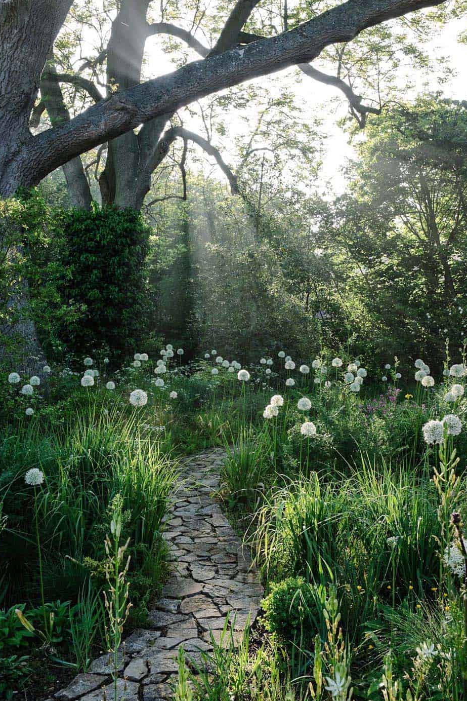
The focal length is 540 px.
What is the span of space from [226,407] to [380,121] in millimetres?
9029

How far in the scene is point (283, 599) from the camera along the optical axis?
3.04m

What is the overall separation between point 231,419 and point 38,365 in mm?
3326

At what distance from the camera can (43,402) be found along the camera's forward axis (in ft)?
23.2

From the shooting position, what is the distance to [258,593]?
3781 millimetres

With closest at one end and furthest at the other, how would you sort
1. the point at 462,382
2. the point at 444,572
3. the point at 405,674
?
the point at 405,674
the point at 444,572
the point at 462,382

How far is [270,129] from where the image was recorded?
1733 cm

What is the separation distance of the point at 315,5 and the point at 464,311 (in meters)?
8.68

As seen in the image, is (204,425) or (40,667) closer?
(40,667)

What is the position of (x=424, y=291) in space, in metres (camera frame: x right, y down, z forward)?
(4.34, -1.34, 12.29)

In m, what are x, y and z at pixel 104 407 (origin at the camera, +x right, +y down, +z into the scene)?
(-1.69, 0.75, 7.10)

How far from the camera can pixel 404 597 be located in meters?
3.28

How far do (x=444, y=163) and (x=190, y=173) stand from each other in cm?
1503

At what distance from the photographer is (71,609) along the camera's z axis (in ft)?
10.6

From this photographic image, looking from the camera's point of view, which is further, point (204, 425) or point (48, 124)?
point (48, 124)

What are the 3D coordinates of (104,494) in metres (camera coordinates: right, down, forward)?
(-0.98, 1.10, 4.12)

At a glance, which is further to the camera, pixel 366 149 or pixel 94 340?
pixel 366 149

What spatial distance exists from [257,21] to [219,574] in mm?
14842

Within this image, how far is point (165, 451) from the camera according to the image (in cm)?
627

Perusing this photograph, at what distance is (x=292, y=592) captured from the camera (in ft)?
10.1

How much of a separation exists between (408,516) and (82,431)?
2.93 metres

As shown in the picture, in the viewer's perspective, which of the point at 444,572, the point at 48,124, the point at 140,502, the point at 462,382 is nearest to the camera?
the point at 444,572

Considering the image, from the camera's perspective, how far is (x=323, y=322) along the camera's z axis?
1317cm
